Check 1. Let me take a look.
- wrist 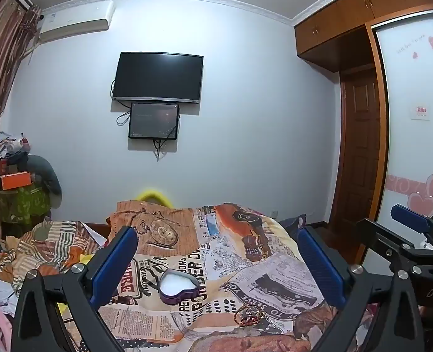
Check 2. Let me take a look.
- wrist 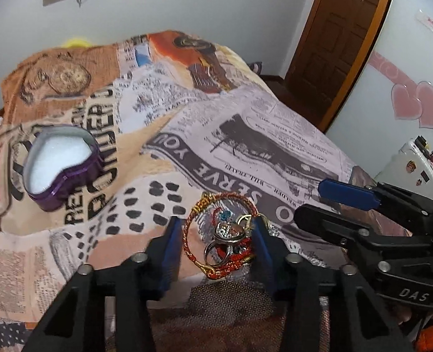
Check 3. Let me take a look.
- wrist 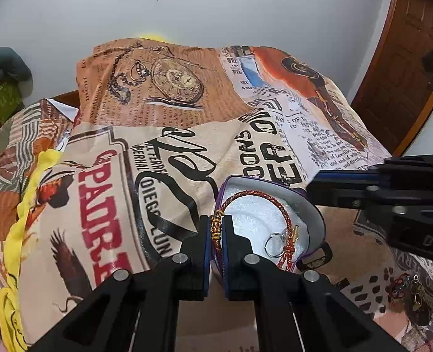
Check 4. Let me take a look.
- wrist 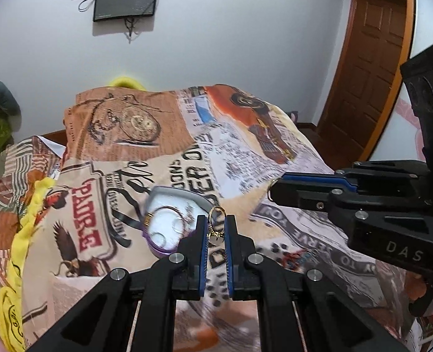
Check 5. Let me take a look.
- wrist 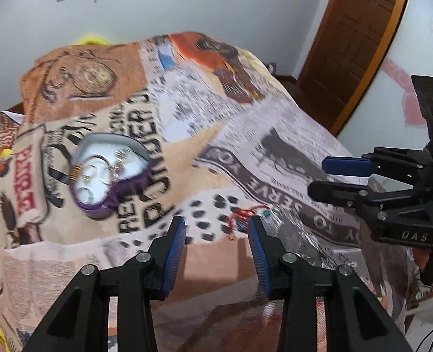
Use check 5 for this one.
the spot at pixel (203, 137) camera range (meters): 0.25
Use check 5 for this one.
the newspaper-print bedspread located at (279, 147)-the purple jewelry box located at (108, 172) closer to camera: purple jewelry box
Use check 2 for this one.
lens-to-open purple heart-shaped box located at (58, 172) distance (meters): 0.14
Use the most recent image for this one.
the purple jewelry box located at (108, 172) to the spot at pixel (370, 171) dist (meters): 0.27
